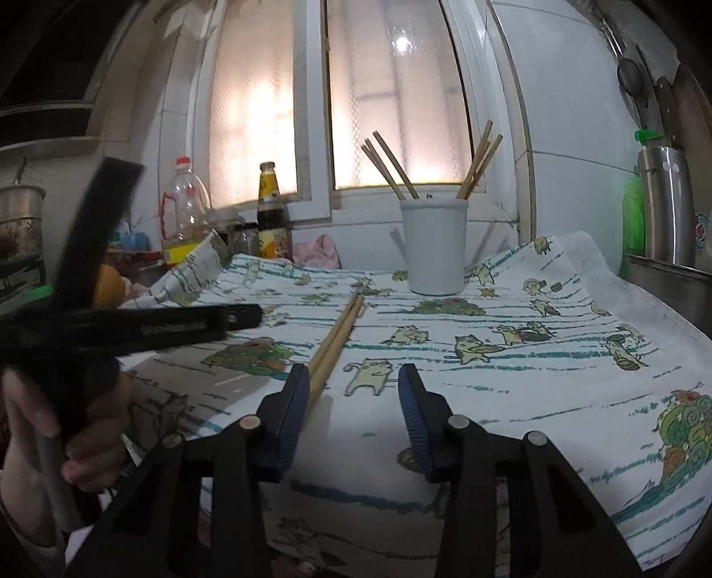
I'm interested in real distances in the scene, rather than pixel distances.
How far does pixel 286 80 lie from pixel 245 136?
184 mm

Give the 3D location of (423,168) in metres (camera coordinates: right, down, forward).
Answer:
(0.152, -0.286, 0.533)

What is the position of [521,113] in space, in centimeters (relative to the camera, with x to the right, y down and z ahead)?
(25.4, -28.2, 28.1)

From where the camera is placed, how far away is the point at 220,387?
15.3cm

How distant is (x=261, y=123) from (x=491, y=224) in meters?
0.59

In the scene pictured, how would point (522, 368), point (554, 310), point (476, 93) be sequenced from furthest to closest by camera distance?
point (476, 93) → point (554, 310) → point (522, 368)

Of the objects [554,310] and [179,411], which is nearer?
[179,411]

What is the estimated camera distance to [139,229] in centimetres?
62.5

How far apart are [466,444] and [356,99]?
70.0 centimetres

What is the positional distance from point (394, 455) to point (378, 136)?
36.7 cm

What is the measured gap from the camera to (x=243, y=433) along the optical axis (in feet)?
0.23

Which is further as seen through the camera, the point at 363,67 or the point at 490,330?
the point at 363,67

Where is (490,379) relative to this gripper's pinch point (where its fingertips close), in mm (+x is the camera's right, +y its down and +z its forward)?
(78, 10, 9)

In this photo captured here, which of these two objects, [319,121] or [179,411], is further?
[319,121]

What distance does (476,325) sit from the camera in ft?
0.73

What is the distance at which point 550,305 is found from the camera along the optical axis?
0.25 metres

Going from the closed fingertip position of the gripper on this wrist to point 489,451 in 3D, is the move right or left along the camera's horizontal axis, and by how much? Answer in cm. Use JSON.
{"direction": "right", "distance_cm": 3.6}

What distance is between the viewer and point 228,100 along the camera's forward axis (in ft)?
1.86

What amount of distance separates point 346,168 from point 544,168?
433 mm

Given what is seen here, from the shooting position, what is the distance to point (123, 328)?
0.268 feet

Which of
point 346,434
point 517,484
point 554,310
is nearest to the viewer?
point 517,484

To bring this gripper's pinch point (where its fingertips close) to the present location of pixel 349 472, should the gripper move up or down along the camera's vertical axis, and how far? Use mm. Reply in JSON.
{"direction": "down", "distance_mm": 32}

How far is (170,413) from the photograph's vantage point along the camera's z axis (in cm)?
12.5

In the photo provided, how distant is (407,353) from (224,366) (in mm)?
134

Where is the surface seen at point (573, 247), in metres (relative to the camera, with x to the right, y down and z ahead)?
(0.290, -0.069, 0.268)

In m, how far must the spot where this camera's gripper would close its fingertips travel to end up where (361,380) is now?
0.03

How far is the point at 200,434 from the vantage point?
0.369 feet
